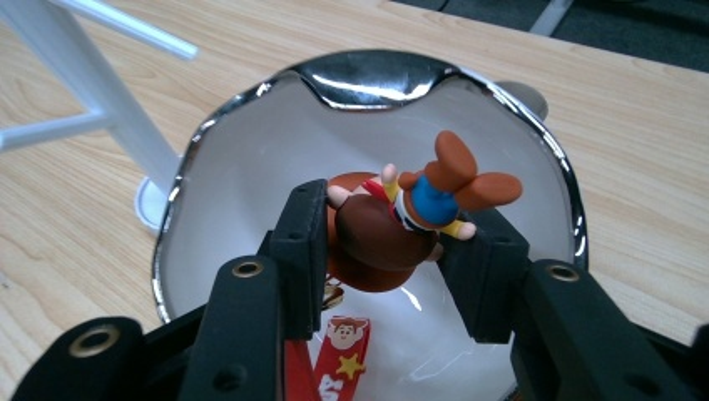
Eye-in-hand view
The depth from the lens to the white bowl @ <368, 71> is 10.7 cm.
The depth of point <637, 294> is 17.8 cm.
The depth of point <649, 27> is 123.7 cm.
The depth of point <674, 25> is 123.0 cm.
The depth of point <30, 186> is 25.6 cm.
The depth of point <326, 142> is 17.5 cm.
